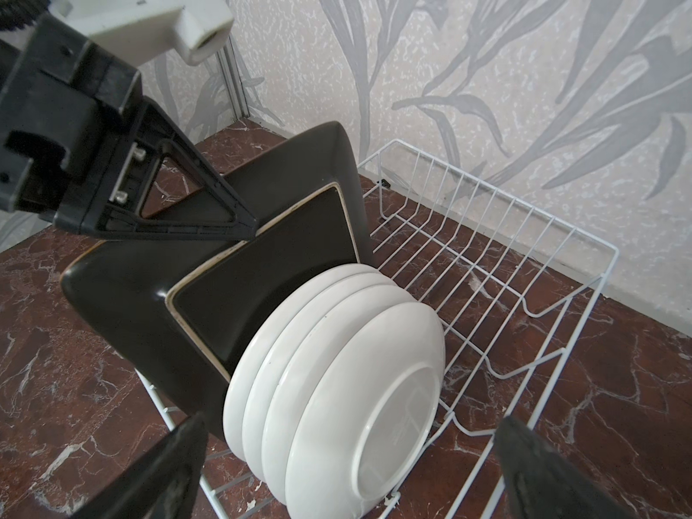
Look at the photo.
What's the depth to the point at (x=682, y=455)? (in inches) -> Roughly 12.6 inches.
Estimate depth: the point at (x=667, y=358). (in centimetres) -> Roughly 38.0 centimetres.
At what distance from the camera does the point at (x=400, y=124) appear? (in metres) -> Roughly 0.539 metres.
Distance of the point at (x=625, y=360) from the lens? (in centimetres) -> Roughly 38.0 centimetres.
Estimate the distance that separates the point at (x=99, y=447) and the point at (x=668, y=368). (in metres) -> Roughly 0.701 metres.
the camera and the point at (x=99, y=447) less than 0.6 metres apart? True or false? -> True.
